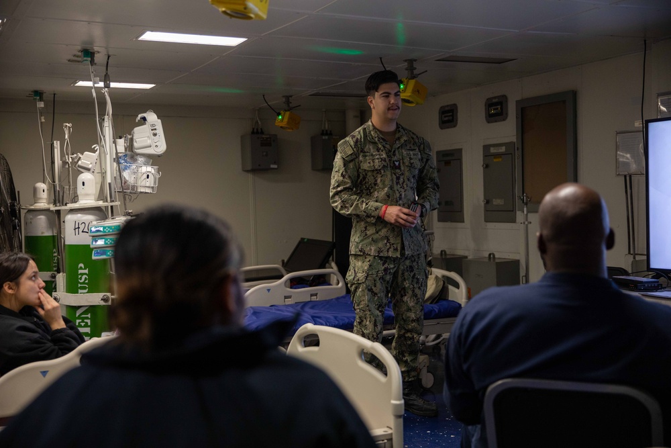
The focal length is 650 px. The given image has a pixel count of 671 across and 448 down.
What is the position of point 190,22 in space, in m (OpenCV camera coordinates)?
(-0.86, -1.19, 3.82)

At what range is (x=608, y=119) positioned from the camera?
5.25 meters

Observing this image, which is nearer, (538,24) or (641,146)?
(538,24)

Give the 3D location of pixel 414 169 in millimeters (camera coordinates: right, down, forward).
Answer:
(456, -315, 3734)

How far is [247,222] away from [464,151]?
2.79m

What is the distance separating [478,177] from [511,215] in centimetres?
61

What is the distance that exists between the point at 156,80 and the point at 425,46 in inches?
99.5

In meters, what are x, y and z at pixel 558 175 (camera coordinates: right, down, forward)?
(1.98, -0.43, 5.72)

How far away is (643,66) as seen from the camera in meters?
4.92

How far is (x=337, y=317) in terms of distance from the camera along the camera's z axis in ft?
15.2

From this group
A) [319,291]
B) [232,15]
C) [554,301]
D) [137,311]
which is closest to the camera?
[137,311]

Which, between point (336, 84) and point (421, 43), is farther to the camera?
point (336, 84)

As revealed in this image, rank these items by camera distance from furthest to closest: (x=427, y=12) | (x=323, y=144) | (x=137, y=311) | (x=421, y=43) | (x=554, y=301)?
1. (x=323, y=144)
2. (x=421, y=43)
3. (x=427, y=12)
4. (x=554, y=301)
5. (x=137, y=311)

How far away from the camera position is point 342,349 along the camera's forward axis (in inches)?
86.2

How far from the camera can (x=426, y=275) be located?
12.5ft

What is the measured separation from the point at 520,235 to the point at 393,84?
3.01 meters

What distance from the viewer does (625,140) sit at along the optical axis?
5102 mm

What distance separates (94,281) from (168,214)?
9.71 feet

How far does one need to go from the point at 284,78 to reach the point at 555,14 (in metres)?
2.64

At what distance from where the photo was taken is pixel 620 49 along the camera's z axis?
493cm

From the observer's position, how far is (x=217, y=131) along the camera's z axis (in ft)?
25.4

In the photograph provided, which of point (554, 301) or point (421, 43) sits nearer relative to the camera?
point (554, 301)

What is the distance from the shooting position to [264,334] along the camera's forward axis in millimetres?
859
